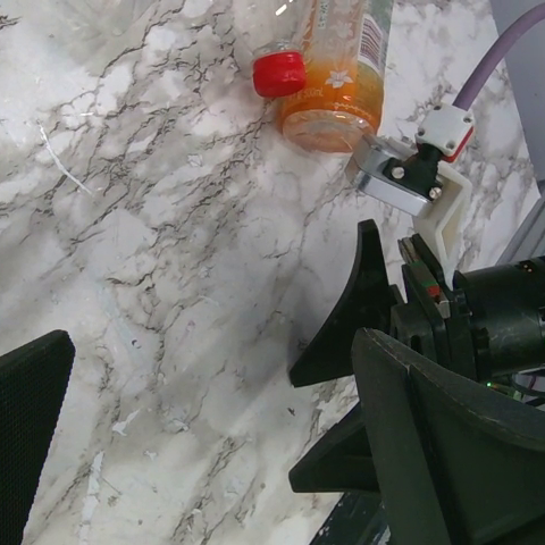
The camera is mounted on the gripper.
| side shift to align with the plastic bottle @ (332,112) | Right 7 centimeters. |
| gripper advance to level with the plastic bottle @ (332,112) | 19 centimeters. |
